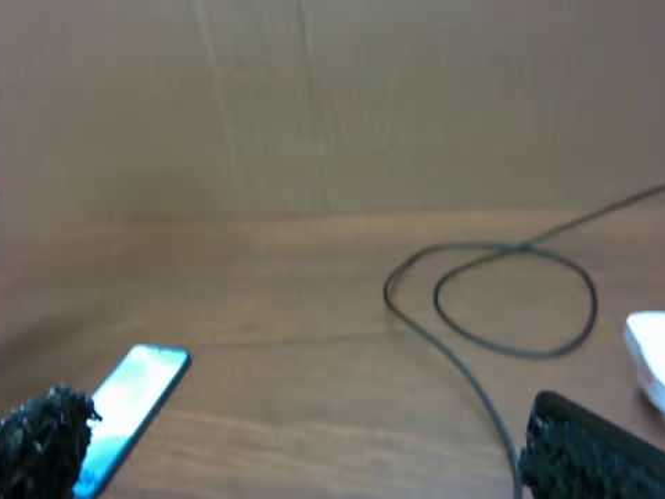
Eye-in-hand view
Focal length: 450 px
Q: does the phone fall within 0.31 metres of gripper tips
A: No.
